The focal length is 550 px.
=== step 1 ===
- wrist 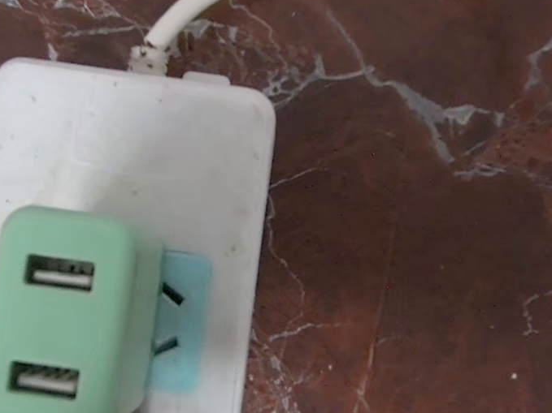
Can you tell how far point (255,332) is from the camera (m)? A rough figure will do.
Around 0.17 metres.
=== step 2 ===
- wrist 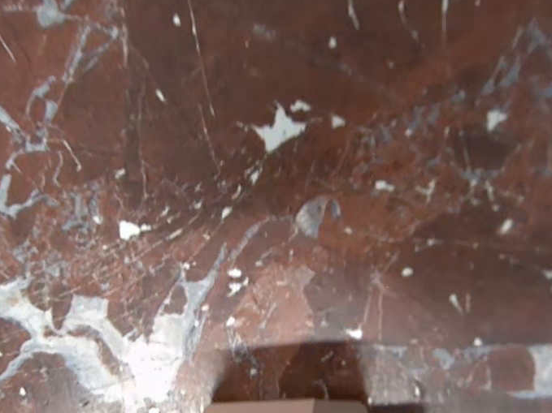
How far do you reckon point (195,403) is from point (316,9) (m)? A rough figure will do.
Around 0.11 metres.
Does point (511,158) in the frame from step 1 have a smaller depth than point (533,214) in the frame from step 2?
Nope.
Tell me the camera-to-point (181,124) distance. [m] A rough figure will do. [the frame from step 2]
Around 0.15 metres.
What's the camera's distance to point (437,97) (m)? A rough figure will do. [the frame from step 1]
Around 0.18 metres.
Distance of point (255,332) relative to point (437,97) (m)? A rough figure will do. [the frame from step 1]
Around 0.09 metres.
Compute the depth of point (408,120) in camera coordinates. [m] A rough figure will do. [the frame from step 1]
Around 0.18 metres.
